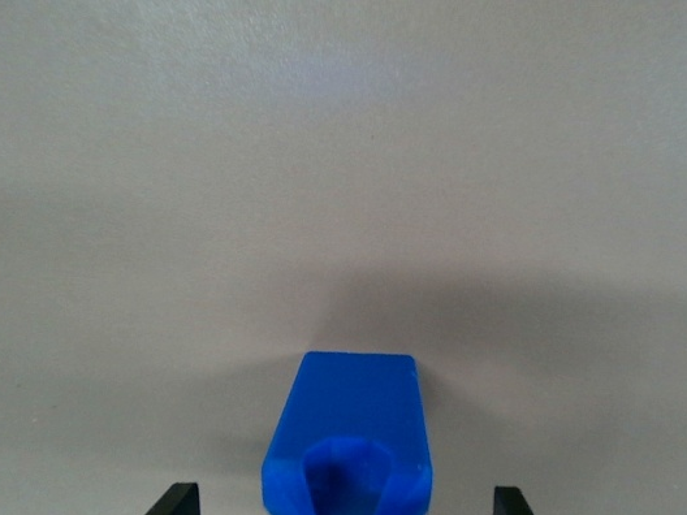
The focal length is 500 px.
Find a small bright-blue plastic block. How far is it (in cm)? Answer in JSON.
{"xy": [348, 474], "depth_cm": 14.0}
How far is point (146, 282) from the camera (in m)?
0.195
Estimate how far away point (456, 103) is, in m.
0.178
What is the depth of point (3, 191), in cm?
18.4
